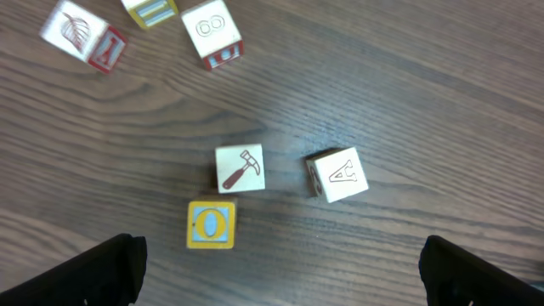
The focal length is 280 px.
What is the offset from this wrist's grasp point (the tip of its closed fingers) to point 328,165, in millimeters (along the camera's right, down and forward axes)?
(38, -26, 87)

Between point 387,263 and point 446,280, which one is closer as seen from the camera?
point 446,280

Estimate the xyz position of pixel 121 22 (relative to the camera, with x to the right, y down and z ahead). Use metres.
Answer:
(-0.113, -0.098, 0.204)

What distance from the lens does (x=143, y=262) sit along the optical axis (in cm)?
9.3

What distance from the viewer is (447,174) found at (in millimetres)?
219

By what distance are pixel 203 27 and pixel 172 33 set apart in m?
0.043

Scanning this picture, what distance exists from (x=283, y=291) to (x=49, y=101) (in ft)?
0.734

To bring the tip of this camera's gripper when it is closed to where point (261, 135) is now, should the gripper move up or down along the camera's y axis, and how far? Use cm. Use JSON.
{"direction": "up", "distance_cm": 4.7}

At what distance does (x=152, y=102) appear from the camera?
205 millimetres

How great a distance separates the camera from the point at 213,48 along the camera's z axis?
7.04 inches

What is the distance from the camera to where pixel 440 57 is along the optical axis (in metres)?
0.220

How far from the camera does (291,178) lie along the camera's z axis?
211 mm

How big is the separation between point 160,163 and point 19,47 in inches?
5.21

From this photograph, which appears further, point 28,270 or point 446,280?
point 28,270

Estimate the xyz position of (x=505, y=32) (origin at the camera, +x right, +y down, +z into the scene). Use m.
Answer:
(0.191, -0.099, 0.224)

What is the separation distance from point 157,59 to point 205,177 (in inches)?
3.73

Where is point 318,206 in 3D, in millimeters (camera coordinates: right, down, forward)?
(35, 40, 212)

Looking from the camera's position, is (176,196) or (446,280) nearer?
(446,280)

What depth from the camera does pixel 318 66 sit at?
0.214 m

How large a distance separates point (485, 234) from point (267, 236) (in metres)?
0.176

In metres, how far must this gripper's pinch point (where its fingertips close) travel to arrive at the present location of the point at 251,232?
0.117

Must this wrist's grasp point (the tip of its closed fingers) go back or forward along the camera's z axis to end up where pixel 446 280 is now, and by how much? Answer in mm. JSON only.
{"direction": "back", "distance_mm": 19}

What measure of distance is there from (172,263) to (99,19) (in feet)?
0.568

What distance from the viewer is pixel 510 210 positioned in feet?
0.728

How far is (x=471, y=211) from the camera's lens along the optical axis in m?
0.220
